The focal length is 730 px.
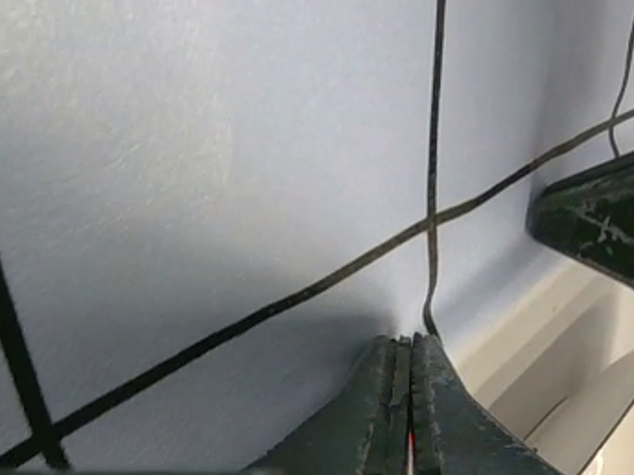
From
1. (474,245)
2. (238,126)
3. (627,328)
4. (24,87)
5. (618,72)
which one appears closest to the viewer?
(24,87)

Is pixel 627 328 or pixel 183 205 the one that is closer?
pixel 183 205

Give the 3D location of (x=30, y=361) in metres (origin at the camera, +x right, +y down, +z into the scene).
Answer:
(-0.035, 0.015, 0.092)

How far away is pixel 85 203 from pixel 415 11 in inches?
2.54

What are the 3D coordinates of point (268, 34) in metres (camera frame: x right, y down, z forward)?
(-0.006, -0.028, 0.103)

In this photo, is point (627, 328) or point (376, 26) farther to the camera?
point (627, 328)

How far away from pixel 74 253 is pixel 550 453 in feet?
0.53

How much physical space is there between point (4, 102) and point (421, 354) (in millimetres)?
76

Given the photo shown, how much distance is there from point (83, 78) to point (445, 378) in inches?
2.61

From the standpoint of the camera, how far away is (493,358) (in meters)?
0.19

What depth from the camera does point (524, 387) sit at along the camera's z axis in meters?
0.21

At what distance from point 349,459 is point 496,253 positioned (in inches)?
3.88

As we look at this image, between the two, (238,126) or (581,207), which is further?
(581,207)

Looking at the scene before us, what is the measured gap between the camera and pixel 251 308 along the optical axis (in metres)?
0.12

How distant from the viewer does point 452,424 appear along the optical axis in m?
0.09

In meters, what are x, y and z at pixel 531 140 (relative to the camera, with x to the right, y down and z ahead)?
(0.050, -0.023, 0.164)

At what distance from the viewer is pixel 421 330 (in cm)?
15.6

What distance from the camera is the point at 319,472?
0.08m

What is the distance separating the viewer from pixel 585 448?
19.3cm

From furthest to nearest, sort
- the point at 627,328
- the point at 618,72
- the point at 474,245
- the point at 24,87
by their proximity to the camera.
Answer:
the point at 627,328 → the point at 618,72 → the point at 474,245 → the point at 24,87

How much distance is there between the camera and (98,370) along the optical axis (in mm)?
100

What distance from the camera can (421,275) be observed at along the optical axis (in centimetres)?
14.9
